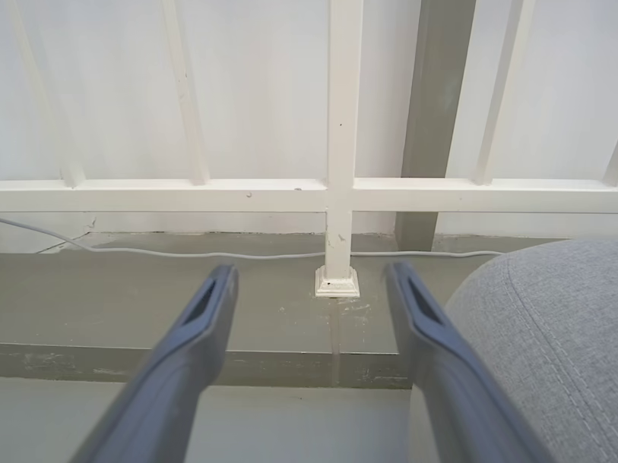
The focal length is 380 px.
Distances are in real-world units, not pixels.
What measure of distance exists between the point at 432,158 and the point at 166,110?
0.53 metres

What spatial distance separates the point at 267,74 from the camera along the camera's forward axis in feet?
2.30

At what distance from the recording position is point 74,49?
0.69 meters

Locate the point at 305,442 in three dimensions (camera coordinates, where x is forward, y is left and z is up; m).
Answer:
(0.463, 0.004, -0.270)

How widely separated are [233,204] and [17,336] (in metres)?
0.38

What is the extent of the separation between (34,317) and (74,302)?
0.198ft

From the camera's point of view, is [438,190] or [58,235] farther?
[58,235]

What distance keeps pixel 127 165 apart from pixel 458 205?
2.204 ft

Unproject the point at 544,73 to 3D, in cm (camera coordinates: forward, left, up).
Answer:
(67.2, -41.9, 28.2)

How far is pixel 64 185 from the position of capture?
558 mm

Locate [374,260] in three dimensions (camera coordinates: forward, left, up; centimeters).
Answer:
(70.1, -12.3, -5.5)

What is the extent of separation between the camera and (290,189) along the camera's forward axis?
0.54 m

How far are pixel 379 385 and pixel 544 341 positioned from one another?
36.3 cm

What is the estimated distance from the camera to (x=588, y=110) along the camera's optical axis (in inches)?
27.47

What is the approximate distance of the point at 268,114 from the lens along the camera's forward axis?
73.7cm

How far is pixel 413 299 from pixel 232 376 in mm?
494

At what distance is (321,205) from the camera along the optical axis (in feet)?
1.79

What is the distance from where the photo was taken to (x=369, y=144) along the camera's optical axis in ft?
2.55

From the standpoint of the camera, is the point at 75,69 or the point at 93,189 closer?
the point at 93,189

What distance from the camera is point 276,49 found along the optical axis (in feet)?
2.23

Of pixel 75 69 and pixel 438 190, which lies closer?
pixel 438 190
